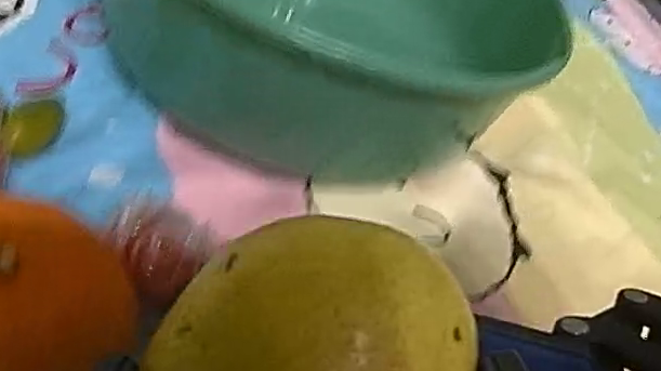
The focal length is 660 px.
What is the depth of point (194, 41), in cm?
19.9
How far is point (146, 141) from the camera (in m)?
0.242
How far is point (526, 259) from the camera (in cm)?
27.8
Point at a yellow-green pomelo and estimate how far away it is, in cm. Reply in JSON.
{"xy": [309, 362], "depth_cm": 10.2}
